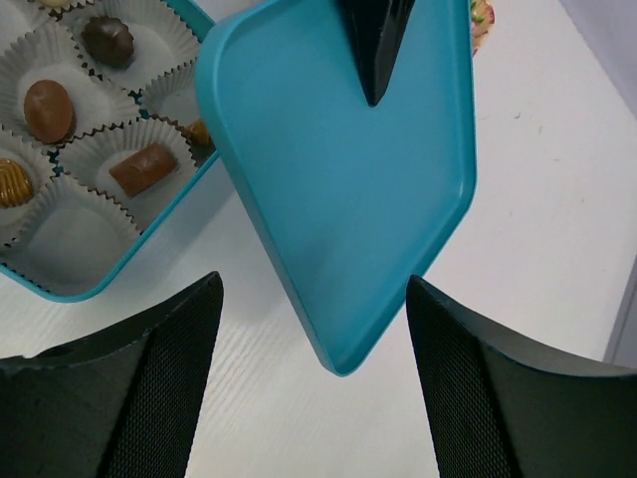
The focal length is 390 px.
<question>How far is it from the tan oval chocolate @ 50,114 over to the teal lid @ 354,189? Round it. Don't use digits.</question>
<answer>Nineteen centimetres.</answer>
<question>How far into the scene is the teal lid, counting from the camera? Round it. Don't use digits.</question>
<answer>Nineteen centimetres.</answer>
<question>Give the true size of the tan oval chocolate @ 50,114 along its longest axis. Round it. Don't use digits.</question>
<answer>Four centimetres.</answer>
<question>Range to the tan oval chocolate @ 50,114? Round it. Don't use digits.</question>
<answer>Twenty-three centimetres.</answer>
